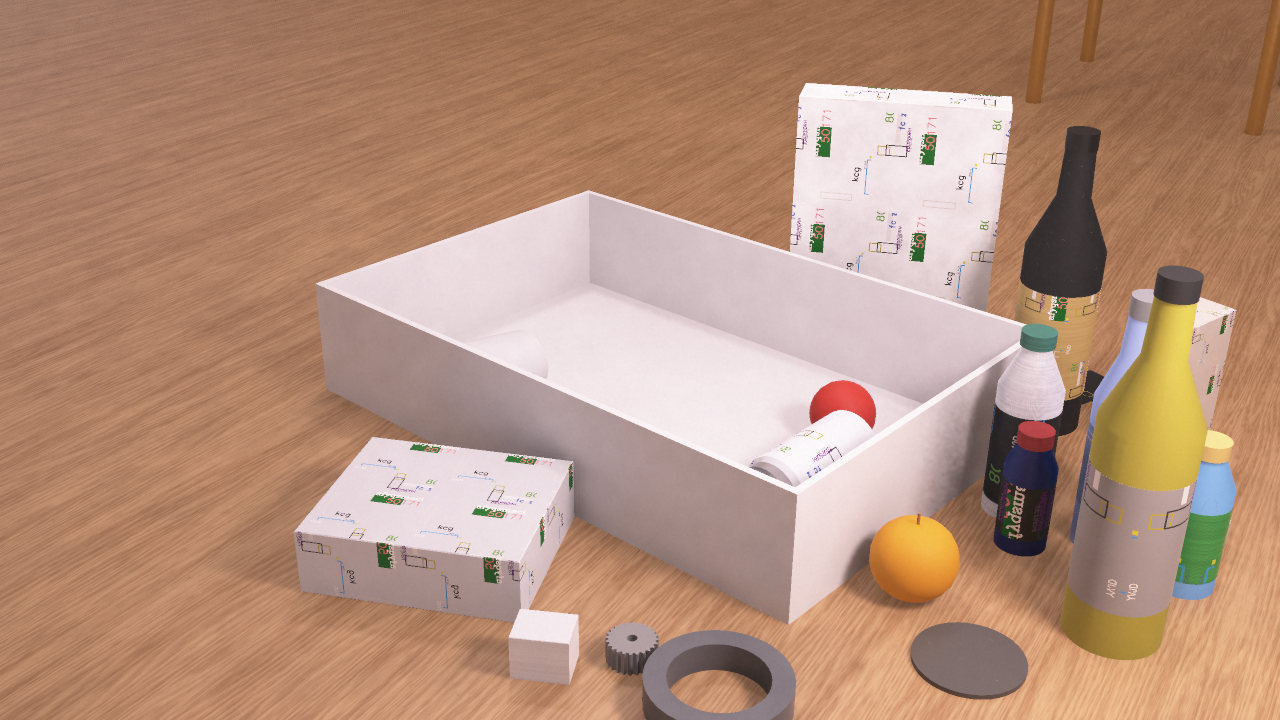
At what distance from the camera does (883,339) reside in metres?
1.40

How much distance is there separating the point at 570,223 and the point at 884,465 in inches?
25.13

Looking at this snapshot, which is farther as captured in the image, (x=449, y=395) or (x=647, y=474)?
(x=449, y=395)

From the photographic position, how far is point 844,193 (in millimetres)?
1423

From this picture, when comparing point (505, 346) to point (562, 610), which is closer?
point (562, 610)

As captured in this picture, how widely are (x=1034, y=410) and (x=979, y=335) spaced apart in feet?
0.62

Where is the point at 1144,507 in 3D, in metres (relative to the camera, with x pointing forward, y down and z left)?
(0.962, 0.106, -0.361)

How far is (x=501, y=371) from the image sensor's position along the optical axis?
1201 millimetres

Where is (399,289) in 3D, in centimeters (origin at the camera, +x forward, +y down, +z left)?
(144.1, -7.6, 25.8)

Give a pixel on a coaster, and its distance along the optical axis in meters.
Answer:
(969,660), 1.012 meters

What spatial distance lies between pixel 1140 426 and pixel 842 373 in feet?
1.71

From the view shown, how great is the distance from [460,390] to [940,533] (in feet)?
1.51

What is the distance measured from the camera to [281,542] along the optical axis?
115.5 centimetres

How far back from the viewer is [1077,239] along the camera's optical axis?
1.25 meters

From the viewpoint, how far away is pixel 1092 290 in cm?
127.1

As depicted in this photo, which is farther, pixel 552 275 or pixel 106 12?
pixel 106 12

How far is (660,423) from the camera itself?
4.416ft

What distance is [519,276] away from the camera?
5.167 ft
